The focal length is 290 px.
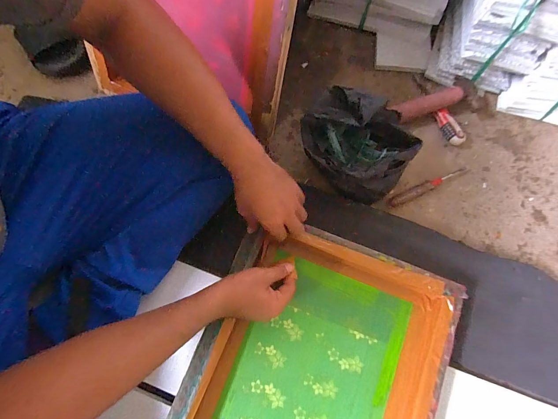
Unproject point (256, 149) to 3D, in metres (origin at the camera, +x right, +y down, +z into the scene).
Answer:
(-0.031, -0.082, 0.401)

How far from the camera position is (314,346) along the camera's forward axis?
48.2 centimetres

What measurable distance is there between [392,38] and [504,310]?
569mm

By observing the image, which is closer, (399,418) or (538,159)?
(399,418)

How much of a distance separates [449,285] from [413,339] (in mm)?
104

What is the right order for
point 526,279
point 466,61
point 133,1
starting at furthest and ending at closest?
point 466,61 → point 526,279 → point 133,1

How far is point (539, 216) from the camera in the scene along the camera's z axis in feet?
1.761

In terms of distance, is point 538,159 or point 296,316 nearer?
point 296,316

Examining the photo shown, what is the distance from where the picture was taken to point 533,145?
57.3 centimetres

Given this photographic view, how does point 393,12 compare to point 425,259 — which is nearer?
point 425,259

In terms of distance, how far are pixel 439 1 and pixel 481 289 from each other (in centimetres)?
52.4

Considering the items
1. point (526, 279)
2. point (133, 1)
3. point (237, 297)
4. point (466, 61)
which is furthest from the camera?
point (466, 61)

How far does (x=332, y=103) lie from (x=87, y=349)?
0.447 m

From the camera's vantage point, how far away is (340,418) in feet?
1.485

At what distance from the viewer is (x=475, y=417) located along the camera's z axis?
0.456 meters

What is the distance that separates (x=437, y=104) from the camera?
0.560 metres

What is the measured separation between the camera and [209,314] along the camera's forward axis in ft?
1.291

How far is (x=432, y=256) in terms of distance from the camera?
514 millimetres

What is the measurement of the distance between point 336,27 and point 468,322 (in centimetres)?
65.2

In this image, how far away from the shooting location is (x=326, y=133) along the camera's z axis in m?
0.485

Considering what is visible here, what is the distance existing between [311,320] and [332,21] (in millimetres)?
638

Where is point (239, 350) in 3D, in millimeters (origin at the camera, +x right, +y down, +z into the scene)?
(-64, 231, 481)

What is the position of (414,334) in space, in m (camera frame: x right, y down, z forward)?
(0.219, 0.202, 0.473)
